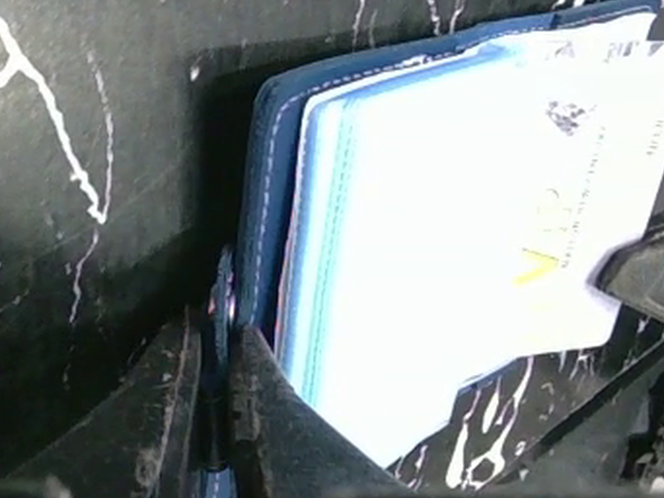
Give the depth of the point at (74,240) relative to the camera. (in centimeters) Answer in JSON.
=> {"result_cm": 12.2}
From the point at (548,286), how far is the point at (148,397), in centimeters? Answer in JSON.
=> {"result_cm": 14.1}
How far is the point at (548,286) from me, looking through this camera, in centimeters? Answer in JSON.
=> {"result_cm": 22.2}
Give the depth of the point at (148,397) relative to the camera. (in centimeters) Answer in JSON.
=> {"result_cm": 10.4}
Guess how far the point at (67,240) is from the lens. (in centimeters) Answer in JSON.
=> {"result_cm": 12.1}
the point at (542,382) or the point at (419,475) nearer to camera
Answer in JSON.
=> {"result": "point at (419,475)"}
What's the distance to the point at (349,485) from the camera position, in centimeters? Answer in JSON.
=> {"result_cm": 8.0}
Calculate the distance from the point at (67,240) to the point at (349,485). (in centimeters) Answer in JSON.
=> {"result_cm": 6.2}
